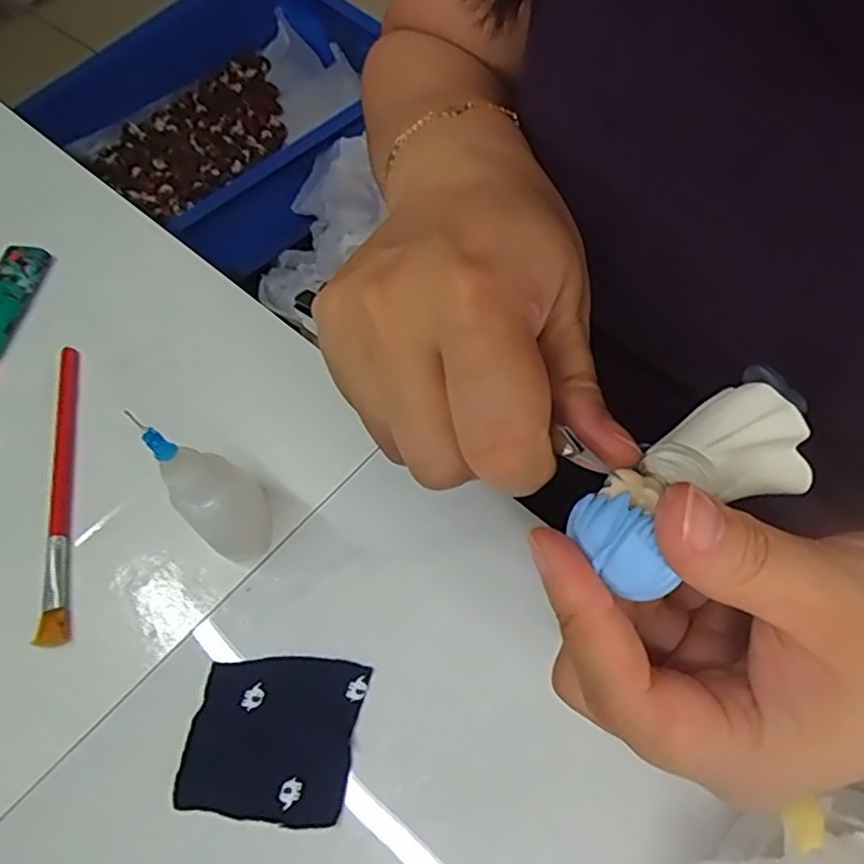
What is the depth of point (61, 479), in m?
0.286
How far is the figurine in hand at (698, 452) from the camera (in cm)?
14.5
